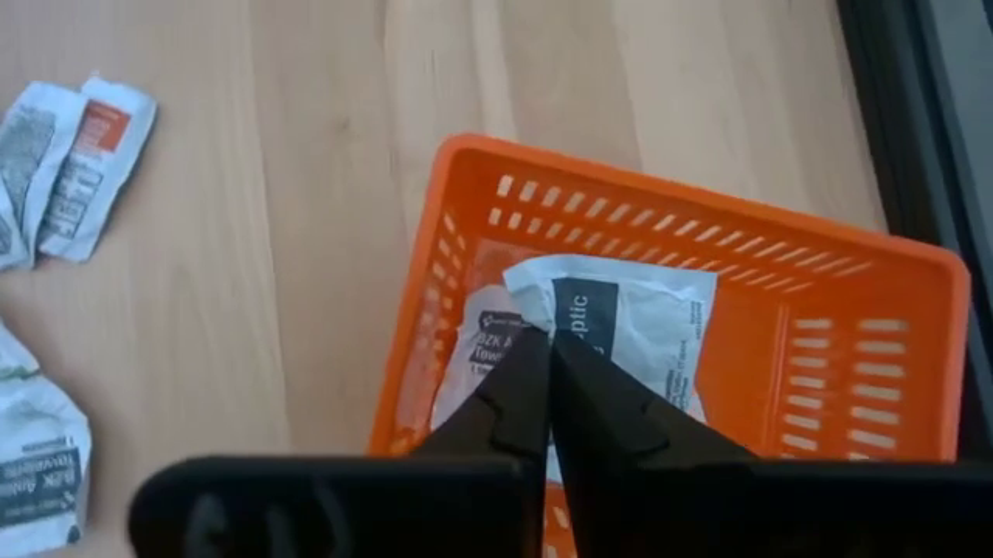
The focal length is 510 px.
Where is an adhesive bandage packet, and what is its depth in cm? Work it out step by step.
Pixel: (118, 117)
Endpoints: (71, 260), (123, 84)
Apparent size = sqrt((123 - 71)^2 + (260 - 84)^2) = 184 px
True size ≈ 6.4 cm
Distance from the camera = focal length * true size / apparent size = 510 * 6.4 / 184 = 17.7 cm
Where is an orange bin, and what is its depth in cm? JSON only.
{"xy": [829, 372], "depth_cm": 17.4}
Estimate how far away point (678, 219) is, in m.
0.153
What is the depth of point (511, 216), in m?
0.169
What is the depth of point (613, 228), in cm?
16.4
